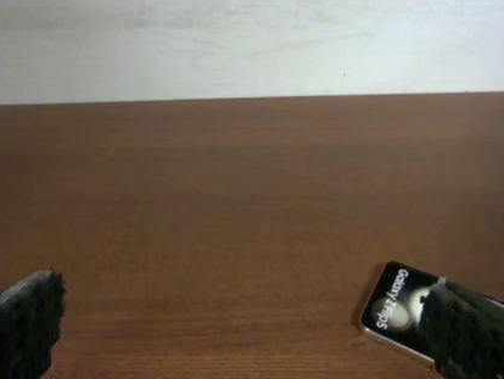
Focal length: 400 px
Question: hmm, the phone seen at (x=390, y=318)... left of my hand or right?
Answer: Right

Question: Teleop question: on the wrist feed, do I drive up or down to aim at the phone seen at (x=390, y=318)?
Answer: Down

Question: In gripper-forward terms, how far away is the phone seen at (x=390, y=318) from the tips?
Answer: About 4.9 inches

